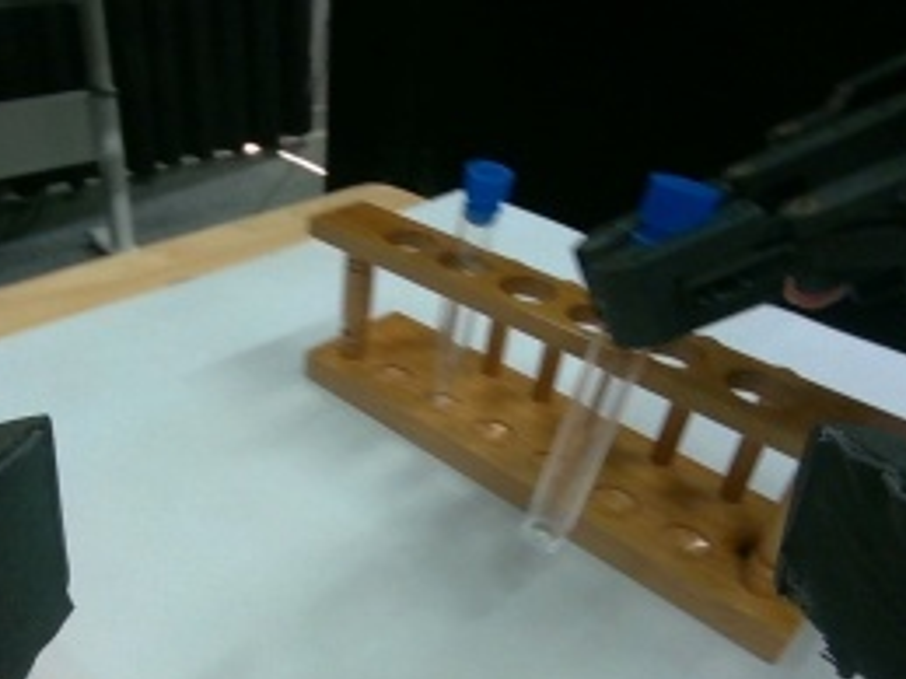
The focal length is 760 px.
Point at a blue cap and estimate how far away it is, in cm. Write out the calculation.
Location: (680, 201)
Endpoints: (640, 204), (704, 220)
Size in the image = sqrt((704 - 640)**2 + (220 - 204)**2) = 66 px
Actual size ~ 1.5 cm
Depth = focal length * actual size / size in the image = 760 * 1.5 / 66 = 17.3 cm
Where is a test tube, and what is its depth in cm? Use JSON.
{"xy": [487, 176], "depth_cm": 27.8}
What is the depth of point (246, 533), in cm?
30.0
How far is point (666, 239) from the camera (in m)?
0.179
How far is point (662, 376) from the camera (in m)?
0.248
